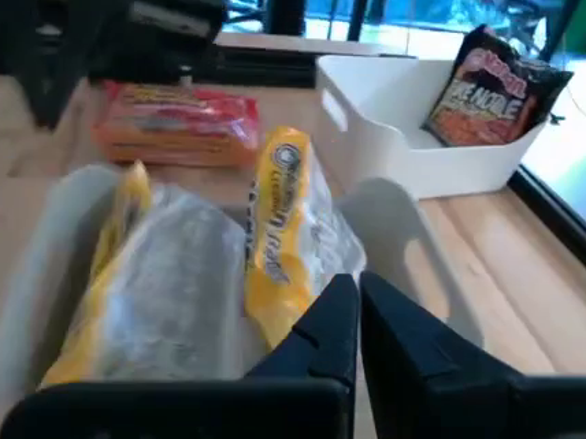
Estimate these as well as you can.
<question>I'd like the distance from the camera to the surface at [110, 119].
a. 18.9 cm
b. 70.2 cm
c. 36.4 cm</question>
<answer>c.</answer>
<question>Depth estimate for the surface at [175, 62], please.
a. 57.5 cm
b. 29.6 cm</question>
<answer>b.</answer>
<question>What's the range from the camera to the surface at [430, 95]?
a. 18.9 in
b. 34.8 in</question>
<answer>a.</answer>
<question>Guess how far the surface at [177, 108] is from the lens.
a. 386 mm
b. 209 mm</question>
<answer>a.</answer>
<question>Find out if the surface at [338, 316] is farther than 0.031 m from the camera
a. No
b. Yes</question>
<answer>b.</answer>
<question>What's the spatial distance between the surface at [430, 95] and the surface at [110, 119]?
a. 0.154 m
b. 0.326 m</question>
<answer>b.</answer>
